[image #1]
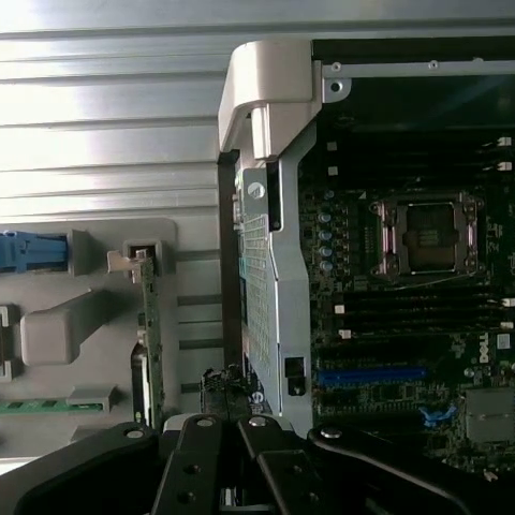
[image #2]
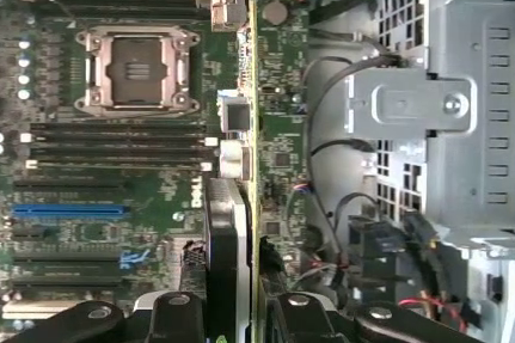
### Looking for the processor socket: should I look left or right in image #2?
left

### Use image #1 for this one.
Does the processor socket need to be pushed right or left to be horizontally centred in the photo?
left

